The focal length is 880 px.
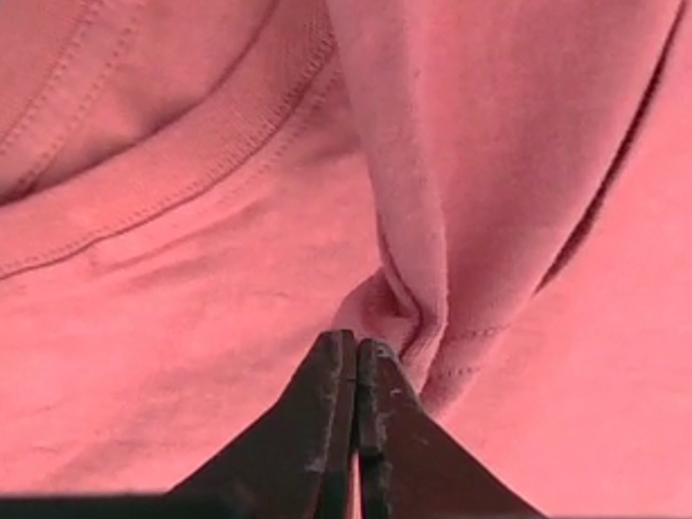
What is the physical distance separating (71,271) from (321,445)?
13.4cm

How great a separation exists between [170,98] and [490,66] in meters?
0.075

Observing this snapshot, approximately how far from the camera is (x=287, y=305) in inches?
9.16

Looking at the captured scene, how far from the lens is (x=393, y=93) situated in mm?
177

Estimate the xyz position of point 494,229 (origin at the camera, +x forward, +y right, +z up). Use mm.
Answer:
(210, 36, 7)

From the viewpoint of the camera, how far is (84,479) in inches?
9.25

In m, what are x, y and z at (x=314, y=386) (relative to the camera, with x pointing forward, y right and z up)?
(0.116, -0.004, -0.017)

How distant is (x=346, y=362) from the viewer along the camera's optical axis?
5.09 inches

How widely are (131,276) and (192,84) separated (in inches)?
1.96

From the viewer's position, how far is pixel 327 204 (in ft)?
0.736

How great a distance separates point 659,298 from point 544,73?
0.307 ft

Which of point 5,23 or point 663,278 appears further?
point 663,278

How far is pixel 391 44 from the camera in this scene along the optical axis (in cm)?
17.6

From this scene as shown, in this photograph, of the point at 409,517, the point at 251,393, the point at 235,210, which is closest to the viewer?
the point at 409,517

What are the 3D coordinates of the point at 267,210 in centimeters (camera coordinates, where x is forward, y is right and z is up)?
(22.1, -2.0, 1.2)

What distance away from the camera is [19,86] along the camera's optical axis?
0.641 feet

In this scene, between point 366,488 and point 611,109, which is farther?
point 611,109

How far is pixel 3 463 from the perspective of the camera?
0.744 feet

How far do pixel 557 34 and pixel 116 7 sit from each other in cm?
10.0

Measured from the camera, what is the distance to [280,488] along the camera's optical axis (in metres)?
0.083

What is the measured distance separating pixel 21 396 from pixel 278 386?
0.215 ft

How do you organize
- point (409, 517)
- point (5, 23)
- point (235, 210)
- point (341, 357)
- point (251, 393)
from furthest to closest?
point (251, 393), point (235, 210), point (5, 23), point (341, 357), point (409, 517)

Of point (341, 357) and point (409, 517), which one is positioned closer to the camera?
point (409, 517)
